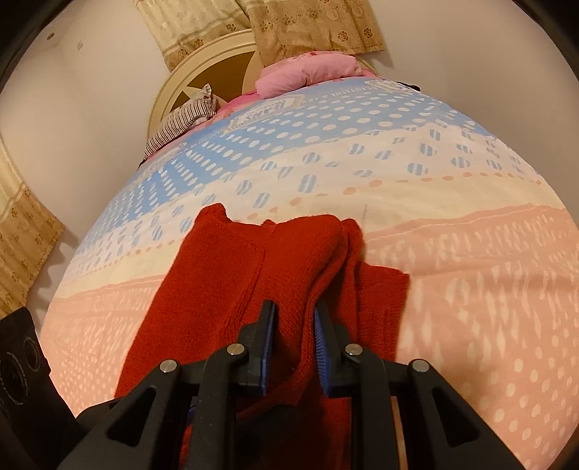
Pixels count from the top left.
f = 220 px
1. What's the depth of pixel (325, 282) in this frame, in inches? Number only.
5.0
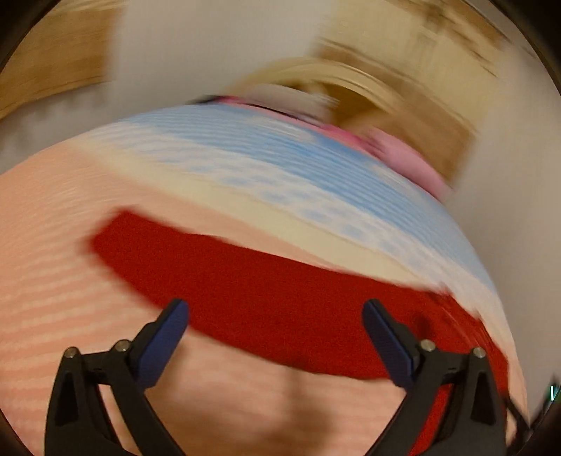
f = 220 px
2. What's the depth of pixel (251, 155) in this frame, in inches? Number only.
18.8
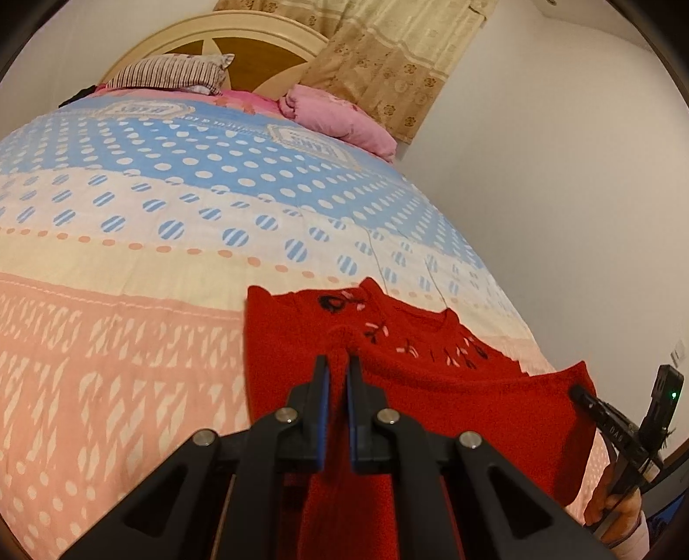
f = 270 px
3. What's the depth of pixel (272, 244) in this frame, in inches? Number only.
11.9
